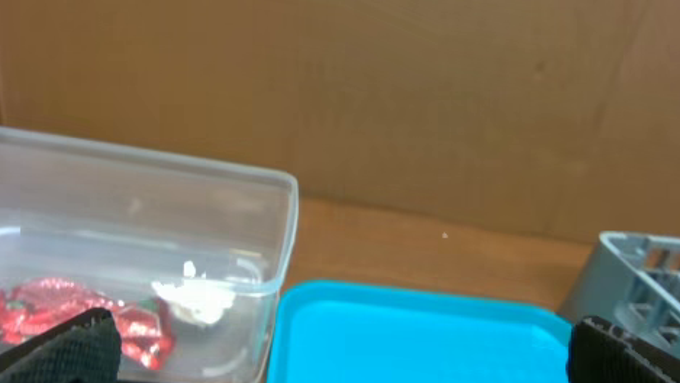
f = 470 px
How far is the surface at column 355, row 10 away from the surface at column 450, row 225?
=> 31.7 centimeters
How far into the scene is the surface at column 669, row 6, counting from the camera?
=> Its depth is about 54.5 centimeters.
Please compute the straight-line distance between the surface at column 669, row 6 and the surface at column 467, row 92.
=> Roughly 25.6 centimeters.
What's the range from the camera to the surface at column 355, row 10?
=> Estimated at 56.0 centimeters.
